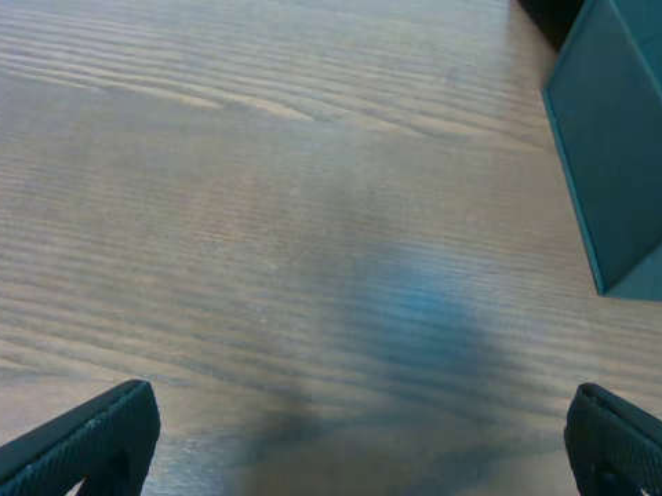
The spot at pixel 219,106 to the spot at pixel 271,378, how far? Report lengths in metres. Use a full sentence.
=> As the crow flies, the spot at pixel 219,106 to the spot at pixel 271,378 is 0.186 m.
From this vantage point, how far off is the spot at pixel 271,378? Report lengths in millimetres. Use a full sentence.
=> In this image, the depth of the spot at pixel 271,378 is roughly 201 mm.
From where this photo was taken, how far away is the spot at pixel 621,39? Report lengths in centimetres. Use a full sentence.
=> The spot at pixel 621,39 lies at roughly 23.2 cm from the camera.
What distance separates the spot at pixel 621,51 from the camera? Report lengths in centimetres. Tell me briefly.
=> The depth of the spot at pixel 621,51 is 23.1 cm.
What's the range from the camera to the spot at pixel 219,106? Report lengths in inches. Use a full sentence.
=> Measured from the camera, the spot at pixel 219,106 is 11.8 in away.
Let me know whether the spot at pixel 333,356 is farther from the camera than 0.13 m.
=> yes
